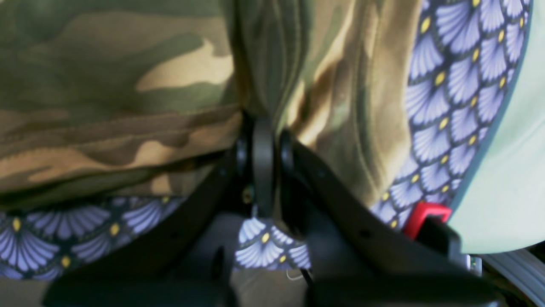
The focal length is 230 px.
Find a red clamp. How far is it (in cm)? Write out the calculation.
Position in the image: (426, 209)
Edges: (404, 227), (444, 206)
Span in the image = sqrt((444 - 404)^2 + (227 - 206)^2) = 45 px
Real span: about 3.5 cm
Distance from the camera = focal length * real span / span in the image = 230 * 3.5 / 45 = 17.9 cm
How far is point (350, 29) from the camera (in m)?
0.099
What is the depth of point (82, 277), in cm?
4.4
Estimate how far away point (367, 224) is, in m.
0.062
